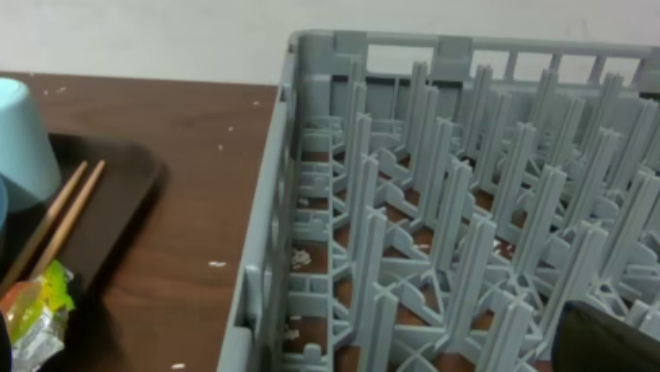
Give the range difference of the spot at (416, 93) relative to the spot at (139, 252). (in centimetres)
8.4 cm

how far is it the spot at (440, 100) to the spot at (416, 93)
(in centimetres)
3.2 cm

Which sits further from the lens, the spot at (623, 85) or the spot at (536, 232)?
the spot at (623, 85)

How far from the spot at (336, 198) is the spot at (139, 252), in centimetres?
14.8 cm

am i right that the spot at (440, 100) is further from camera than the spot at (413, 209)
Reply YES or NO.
YES

